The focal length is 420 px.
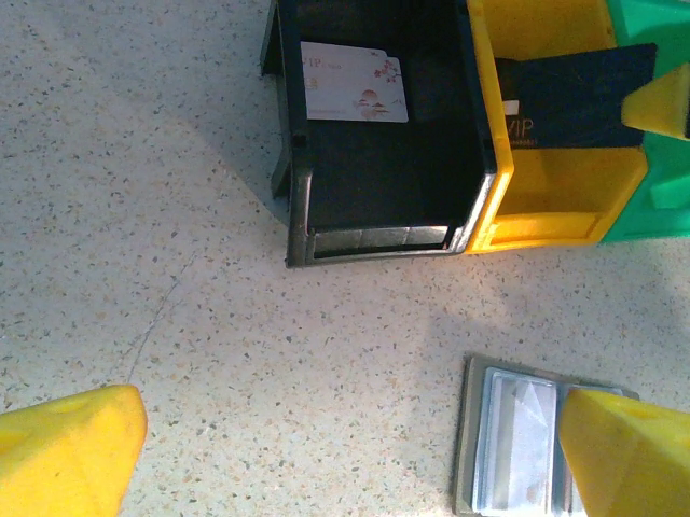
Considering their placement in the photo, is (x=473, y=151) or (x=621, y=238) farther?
(x=621, y=238)

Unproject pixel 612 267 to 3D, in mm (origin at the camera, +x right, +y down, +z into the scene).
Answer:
(231, 8, 359)

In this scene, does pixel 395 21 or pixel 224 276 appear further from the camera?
pixel 395 21

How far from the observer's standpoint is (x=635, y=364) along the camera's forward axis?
0.346 metres

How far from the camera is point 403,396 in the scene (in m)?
0.283

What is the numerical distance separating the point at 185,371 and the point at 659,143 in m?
0.435

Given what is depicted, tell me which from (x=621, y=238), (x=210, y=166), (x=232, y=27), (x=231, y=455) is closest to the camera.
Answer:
(x=231, y=455)

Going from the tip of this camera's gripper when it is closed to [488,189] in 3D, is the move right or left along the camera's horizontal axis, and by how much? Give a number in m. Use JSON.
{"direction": "right", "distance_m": 0.084}

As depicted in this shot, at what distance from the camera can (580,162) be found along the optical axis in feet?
1.046

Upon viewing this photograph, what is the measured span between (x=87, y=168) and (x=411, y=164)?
214 mm

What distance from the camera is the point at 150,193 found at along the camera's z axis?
260mm

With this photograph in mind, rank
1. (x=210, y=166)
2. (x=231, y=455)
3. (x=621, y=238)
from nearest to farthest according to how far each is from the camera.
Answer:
(x=231, y=455) < (x=210, y=166) < (x=621, y=238)

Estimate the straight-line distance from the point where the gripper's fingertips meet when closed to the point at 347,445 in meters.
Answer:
0.193

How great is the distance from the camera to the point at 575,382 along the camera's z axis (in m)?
0.325

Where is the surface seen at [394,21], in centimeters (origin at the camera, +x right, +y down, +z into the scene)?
(3.5, -17.2, 30.1)

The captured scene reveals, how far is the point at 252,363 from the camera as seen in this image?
25.9cm

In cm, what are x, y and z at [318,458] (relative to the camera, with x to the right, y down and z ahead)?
(-1.6, 12.5, 26.0)

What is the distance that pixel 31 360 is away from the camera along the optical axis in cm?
22.6

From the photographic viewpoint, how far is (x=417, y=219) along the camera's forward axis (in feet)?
0.999

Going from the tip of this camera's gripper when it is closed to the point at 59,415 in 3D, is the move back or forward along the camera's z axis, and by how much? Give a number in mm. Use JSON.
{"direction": "back", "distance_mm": 17}

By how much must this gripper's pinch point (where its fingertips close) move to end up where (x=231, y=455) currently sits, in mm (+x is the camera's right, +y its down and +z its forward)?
(-68, 82, 153)

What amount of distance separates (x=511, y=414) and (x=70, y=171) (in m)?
0.328

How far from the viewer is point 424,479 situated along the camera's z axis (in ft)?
0.908

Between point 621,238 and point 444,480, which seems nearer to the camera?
point 444,480

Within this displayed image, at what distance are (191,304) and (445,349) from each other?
17.5cm

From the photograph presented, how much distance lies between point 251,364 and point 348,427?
0.074 m

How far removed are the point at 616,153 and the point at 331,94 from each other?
205 millimetres
